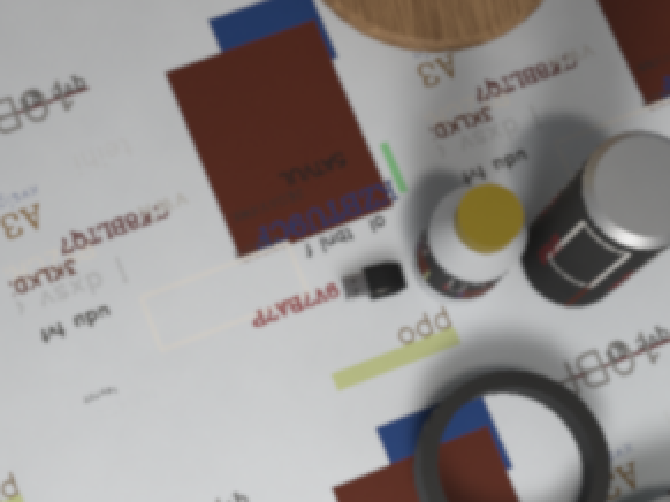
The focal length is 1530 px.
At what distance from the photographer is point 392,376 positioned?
0.77 metres

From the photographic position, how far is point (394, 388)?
0.77 meters

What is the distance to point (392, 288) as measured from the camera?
0.77m

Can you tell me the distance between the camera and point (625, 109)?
812mm

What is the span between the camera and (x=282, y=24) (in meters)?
0.81

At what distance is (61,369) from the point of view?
752 millimetres
